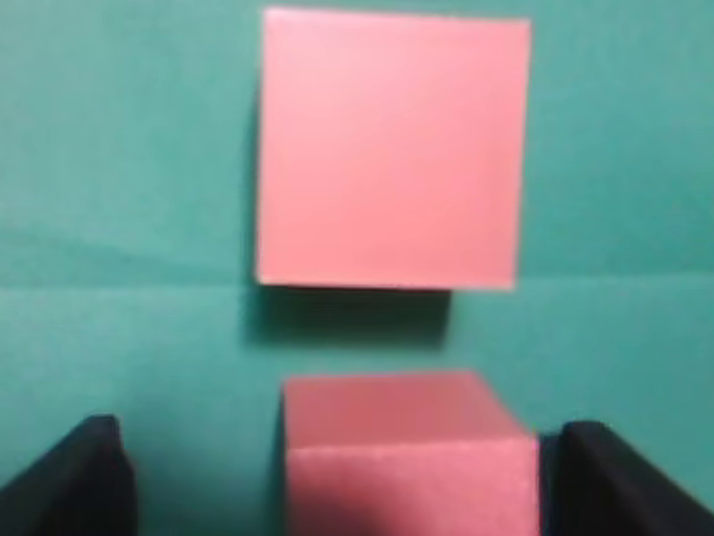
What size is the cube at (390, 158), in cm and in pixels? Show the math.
Physical size ≈ 3.0 cm
Edges: (384, 287), (398, 15)
Apparent size = √((398 - 384)² + (287 - 15)²) = 272 px
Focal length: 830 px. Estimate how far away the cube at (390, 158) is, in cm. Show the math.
Depth = focal length × physical size / apparent size = 830 × 3.0 / 272 = 9.2 cm
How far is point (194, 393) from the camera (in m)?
0.123
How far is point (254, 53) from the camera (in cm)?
11.9
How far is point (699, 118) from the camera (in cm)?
12.6
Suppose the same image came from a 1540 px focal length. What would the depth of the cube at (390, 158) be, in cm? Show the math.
Depth = focal length × physical size / apparent size = 1540 × 3.0 / 272 = 17.0 cm
